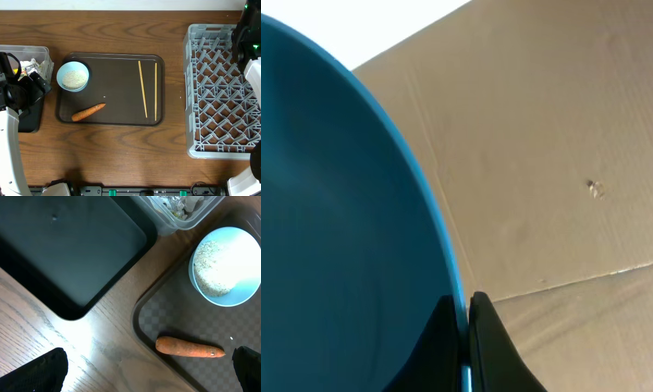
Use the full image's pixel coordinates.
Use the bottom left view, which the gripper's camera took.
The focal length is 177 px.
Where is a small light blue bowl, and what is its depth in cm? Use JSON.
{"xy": [226, 264], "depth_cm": 30.3}
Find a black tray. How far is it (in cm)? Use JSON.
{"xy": [55, 245], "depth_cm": 26.6}
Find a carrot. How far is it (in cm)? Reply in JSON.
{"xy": [188, 347], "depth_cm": 29.0}
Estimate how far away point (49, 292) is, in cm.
27.0
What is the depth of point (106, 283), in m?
0.283
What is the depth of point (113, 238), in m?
0.278
